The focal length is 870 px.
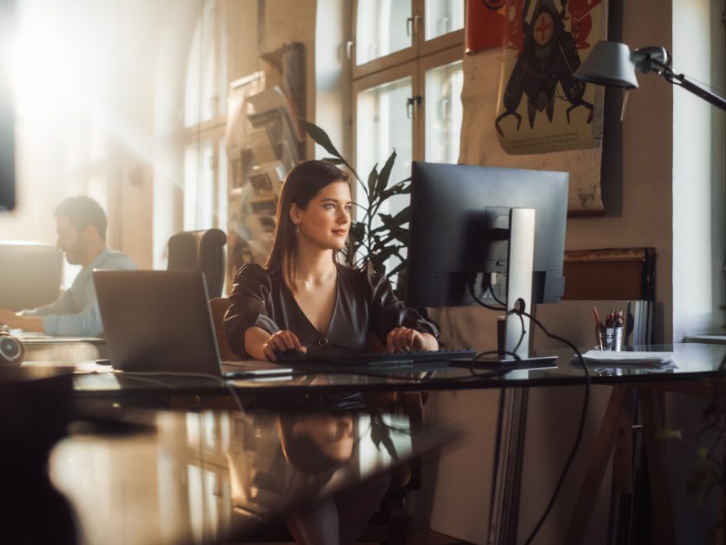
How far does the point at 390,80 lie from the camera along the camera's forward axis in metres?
4.41

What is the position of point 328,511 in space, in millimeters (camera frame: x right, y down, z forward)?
(-81, 563, 2051)

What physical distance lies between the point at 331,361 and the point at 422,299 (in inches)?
10.1

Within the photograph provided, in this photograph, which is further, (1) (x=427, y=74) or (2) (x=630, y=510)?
(1) (x=427, y=74)

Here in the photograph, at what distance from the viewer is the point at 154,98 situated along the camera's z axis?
25.0ft

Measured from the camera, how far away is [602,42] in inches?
77.7

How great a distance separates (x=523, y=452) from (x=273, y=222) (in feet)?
8.63

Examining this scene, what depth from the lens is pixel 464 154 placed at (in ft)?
11.5

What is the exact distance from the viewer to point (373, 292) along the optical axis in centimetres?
266

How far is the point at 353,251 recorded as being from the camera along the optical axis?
3.68 metres

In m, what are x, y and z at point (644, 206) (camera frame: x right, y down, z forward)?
(0.90, -0.21, 2.77)

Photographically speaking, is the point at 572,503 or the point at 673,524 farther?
the point at 572,503

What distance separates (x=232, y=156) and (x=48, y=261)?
4.99 feet

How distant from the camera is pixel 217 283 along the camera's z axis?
3.55 m

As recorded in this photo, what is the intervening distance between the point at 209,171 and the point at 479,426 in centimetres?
440

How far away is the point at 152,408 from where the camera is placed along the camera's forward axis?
1.83m

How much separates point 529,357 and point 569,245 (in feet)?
3.41

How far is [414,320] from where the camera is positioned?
2625 millimetres

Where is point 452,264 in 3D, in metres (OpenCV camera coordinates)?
(0.21, -0.02, 2.03)

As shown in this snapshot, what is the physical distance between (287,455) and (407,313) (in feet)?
3.22

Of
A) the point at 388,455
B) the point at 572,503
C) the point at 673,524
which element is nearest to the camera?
the point at 388,455

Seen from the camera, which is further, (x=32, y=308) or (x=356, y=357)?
(x=32, y=308)

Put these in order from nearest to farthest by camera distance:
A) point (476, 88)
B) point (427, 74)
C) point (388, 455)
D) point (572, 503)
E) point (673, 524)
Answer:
point (388, 455) < point (673, 524) < point (572, 503) < point (476, 88) < point (427, 74)
